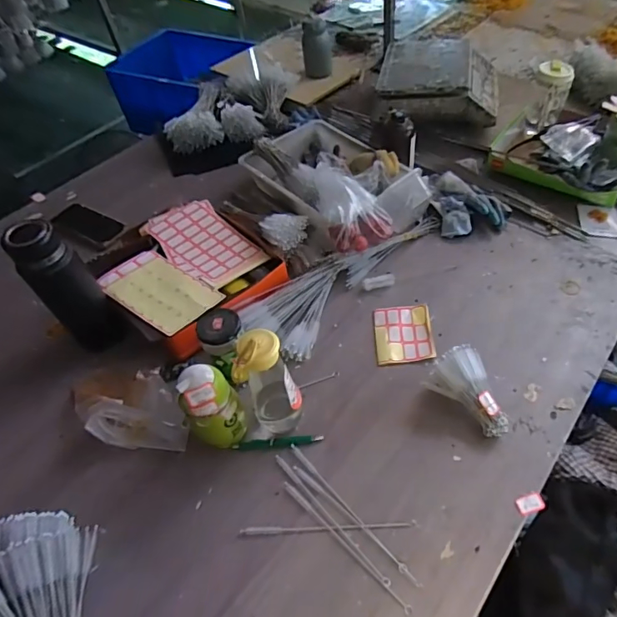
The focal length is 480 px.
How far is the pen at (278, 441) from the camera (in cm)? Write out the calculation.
Opposite edges: (233, 447), (323, 437)
Actual size across the view ~ 13.7 cm
Size in the image = sqrt((323 - 233)**2 + (447 - 437)**2) = 91 px
Distance = focal length * actual size / size in the image = 480 * 13.7 / 91 = 72.3 cm
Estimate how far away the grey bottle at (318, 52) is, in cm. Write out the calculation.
Opposite edges: (316, 17), (316, 79)
Actual size across the view ~ 17.2 cm
Size in the image = 79 - 17 = 62 px
Distance = focal length * actual size / size in the image = 480 * 17.2 / 62 = 133.2 cm
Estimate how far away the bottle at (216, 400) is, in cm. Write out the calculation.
Opposite edges: (193, 363), (232, 448)
Actual size across the view ~ 13.0 cm
Size in the image = sqrt((232 - 193)**2 + (448 - 363)**2) = 94 px
Distance = focal length * actual size / size in the image = 480 * 13.0 / 94 = 66.4 cm
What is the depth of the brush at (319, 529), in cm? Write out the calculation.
Opposite edges: (238, 532), (414, 525)
Actual size across the view ~ 23.7 cm
Size in the image = sqrt((414 - 238)**2 + (532 - 525)**2) = 176 px
Distance = focal length * actual size / size in the image = 480 * 23.7 / 176 = 64.6 cm
